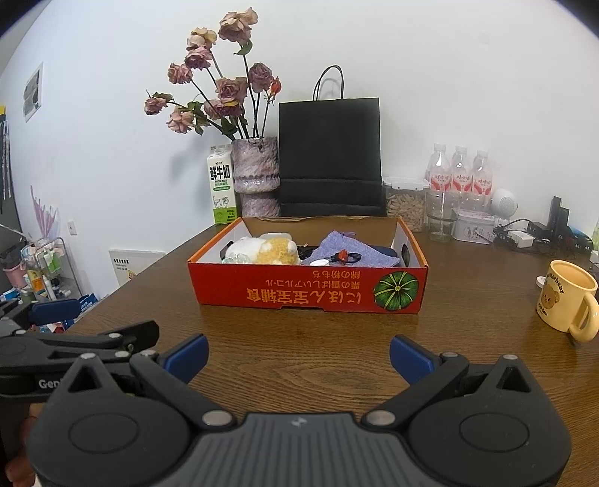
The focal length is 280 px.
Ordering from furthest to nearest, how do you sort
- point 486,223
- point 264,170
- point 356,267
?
1. point 264,170
2. point 486,223
3. point 356,267

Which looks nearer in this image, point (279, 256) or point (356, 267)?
point (356, 267)

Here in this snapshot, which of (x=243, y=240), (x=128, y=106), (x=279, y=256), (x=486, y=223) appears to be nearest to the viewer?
(x=279, y=256)

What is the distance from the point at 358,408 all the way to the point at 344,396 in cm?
2.1

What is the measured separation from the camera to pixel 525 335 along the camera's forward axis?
0.28 meters

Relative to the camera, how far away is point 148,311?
399mm

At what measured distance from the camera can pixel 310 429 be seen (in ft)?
0.17

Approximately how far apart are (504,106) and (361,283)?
0.69m

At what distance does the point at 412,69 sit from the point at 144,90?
0.93 metres

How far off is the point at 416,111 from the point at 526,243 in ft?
1.48

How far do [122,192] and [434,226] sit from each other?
3.908 feet

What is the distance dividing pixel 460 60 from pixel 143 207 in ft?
4.05

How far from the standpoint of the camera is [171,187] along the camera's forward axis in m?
0.93

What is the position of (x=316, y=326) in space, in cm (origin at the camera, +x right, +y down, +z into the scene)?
(2.0, 7.2, 35.3)

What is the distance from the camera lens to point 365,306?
0.36 meters

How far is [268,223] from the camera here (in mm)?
576

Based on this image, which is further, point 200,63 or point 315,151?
point 315,151

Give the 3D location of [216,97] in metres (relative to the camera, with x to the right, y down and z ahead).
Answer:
(-0.266, -0.550, 0.735)

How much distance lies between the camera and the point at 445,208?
60.2 centimetres

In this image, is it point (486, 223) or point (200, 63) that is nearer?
point (200, 63)

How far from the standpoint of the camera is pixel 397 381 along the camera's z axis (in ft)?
0.85

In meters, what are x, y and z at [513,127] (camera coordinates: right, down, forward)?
(0.592, -0.398, 0.528)

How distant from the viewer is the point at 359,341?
0.32 metres
